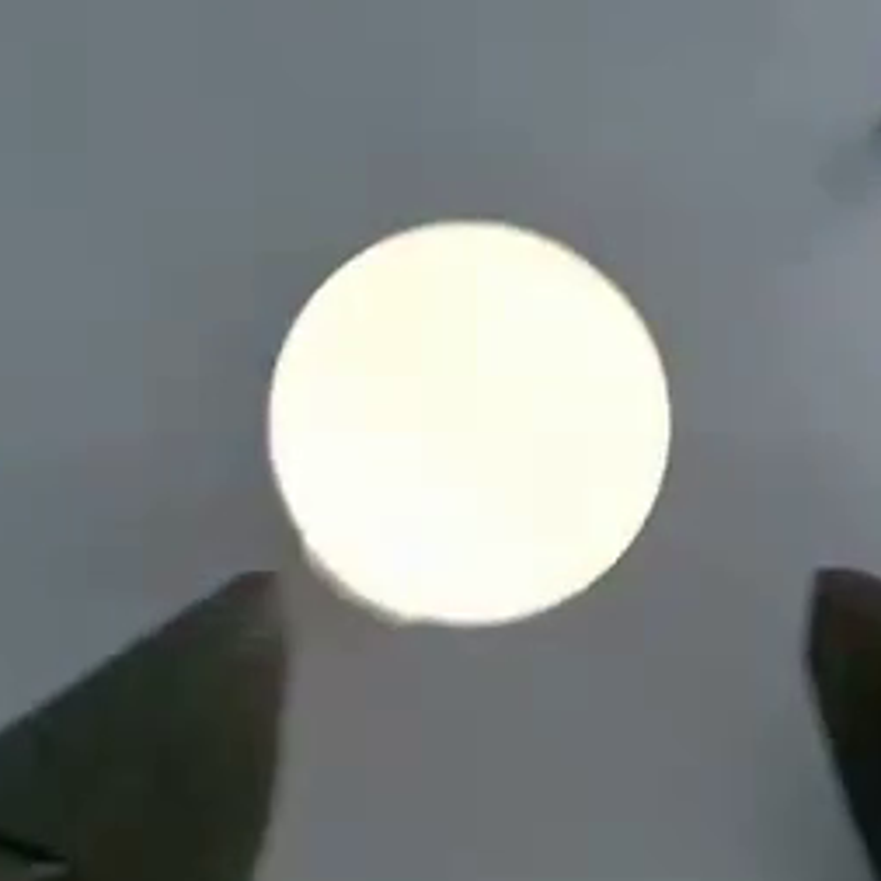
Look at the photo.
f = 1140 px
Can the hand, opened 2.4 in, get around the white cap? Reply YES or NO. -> YES
